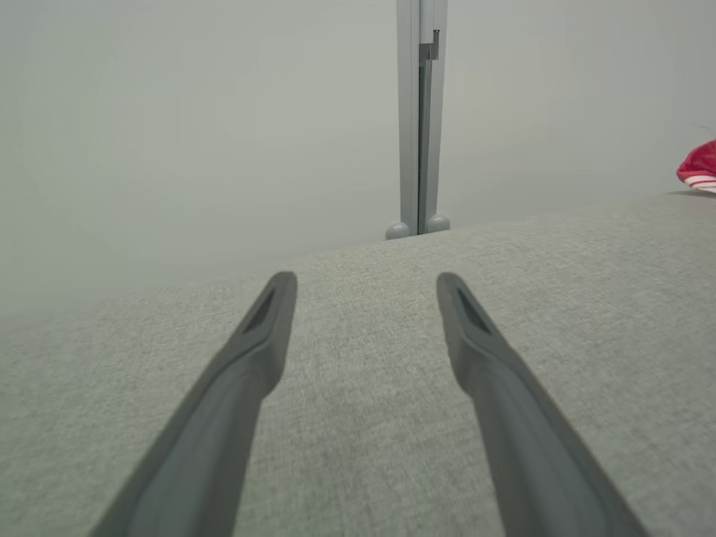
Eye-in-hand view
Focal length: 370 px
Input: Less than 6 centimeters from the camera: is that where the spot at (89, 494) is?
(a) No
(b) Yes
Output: (a) No
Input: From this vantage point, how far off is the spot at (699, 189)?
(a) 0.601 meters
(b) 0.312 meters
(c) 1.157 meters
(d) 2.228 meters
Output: (b) 0.312 meters
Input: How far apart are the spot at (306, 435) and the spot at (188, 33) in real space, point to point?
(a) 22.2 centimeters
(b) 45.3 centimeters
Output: (b) 45.3 centimeters
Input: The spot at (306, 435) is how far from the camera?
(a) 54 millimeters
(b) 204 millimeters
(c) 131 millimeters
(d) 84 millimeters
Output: (c) 131 millimeters
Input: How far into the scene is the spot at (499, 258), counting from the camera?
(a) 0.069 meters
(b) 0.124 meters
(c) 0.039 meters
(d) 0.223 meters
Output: (d) 0.223 meters
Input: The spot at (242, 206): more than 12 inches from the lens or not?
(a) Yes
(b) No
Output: (a) Yes
